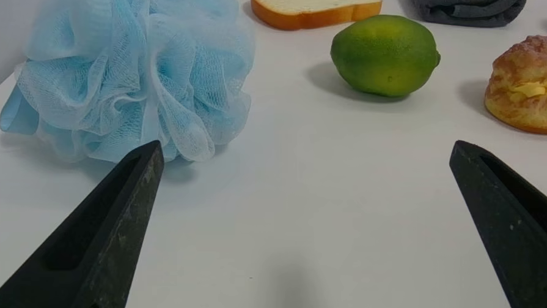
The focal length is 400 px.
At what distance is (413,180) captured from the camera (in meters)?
0.259

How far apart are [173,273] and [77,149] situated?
9.3 cm

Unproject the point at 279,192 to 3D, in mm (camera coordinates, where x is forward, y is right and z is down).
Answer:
(248, 4, 24)

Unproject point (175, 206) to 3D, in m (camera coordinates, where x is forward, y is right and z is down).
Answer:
(0.237, -0.059, 0.032)

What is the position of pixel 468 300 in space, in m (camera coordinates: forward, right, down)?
(0.193, 0.097, 0.073)

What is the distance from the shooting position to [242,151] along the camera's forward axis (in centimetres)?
27.7

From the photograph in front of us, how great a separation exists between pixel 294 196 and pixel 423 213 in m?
0.079

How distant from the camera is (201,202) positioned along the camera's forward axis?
240 millimetres

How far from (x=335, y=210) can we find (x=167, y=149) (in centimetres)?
10.6

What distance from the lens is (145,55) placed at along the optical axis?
0.198m

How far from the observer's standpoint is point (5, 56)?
360mm

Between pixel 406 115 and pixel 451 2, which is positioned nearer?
pixel 406 115

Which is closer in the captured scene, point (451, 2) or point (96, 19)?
point (96, 19)

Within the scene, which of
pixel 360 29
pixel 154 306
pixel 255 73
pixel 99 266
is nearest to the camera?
pixel 99 266

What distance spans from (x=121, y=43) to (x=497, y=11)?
0.426 meters

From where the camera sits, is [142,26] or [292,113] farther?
[292,113]

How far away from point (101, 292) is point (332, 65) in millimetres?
332

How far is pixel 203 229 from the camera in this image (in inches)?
8.83

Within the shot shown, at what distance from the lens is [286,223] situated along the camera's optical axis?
22.9 cm

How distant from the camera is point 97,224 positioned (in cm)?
9.0

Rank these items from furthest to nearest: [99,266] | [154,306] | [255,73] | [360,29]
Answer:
[255,73], [360,29], [154,306], [99,266]

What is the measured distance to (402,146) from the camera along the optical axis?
0.940ft

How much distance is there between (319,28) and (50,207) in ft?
1.076
